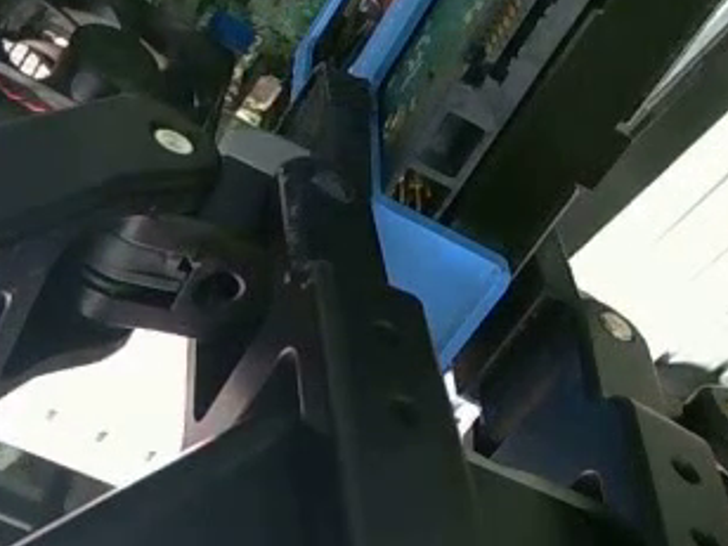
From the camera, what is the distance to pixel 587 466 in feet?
0.335

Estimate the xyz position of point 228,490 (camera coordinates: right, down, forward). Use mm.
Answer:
(-11, 17, 76)

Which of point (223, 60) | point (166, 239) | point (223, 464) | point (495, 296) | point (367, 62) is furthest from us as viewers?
point (223, 60)

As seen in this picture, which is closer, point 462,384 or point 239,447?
point 239,447

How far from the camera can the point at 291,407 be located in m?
0.086

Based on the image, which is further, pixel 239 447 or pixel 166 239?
pixel 166 239

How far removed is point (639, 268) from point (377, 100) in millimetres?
470

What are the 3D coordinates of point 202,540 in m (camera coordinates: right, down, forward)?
(-0.012, 0.020, 0.071)

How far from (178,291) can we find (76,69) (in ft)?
0.881

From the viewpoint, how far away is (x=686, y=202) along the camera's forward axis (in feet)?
1.798

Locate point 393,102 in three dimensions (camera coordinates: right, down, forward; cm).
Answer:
(0.4, -2.6, 14.0)

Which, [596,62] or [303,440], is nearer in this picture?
[303,440]

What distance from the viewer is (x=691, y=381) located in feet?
2.108

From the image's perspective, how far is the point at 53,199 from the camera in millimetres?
89

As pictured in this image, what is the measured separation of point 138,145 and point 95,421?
62.7 cm

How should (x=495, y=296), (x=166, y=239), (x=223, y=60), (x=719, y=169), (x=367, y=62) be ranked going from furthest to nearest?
1. (x=719, y=169)
2. (x=223, y=60)
3. (x=367, y=62)
4. (x=495, y=296)
5. (x=166, y=239)

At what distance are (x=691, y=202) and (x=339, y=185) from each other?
0.480 metres

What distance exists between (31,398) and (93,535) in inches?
25.77

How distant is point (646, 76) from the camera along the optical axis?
0.118 m

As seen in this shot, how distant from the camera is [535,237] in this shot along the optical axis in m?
0.128

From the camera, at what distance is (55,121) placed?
0.099 m

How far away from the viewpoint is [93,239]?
3.96 inches

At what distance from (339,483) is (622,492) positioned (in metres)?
0.034
